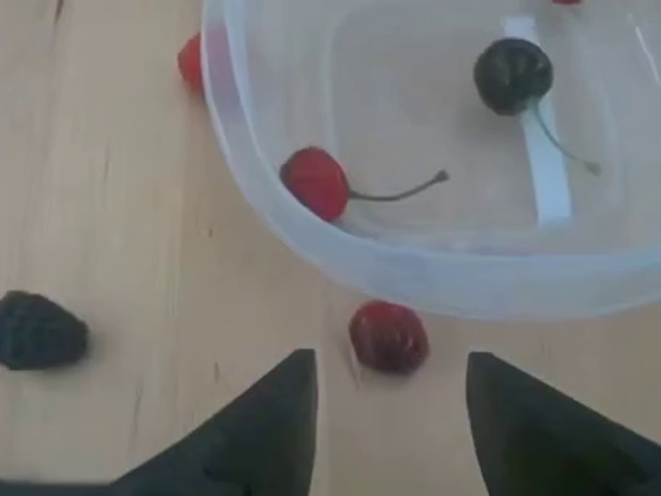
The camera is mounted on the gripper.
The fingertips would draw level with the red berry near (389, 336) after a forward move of 4.8 cm.
